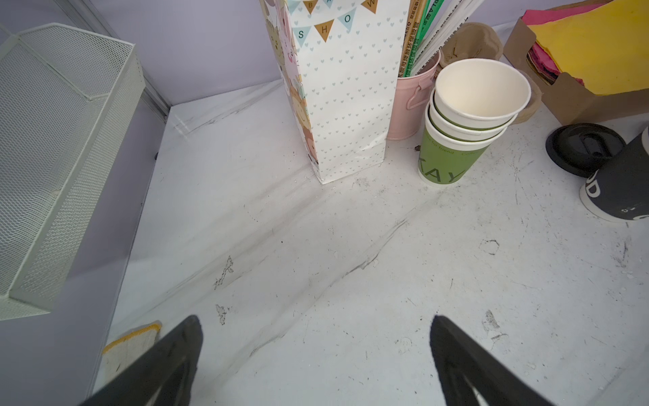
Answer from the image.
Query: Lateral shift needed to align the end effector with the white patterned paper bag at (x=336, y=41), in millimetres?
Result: Around 21 mm to the right.
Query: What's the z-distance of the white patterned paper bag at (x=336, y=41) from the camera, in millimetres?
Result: Estimated at 215 mm.
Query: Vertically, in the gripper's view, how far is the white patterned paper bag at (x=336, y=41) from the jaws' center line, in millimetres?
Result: Nudge it 116 mm up.
